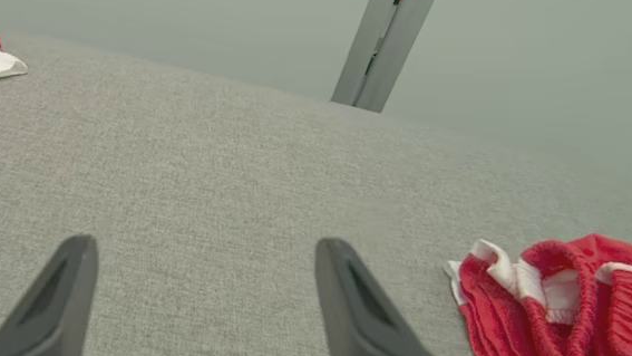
Which is at less depth: pixel x=110, y=115 or pixel x=478, y=152?
pixel x=110, y=115

For the log: distance between pixel x=341, y=23 and pixel x=600, y=3?
approx. 31.9cm

How far off is pixel x=613, y=143 from whoever took this picture?
approx. 89.5cm

Which sits further from the lens, pixel x=600, y=3 or pixel x=219, y=144?
pixel x=600, y=3

Please tell me the depth of pixel x=341, y=23 as seen from the camera.
approx. 73.7cm

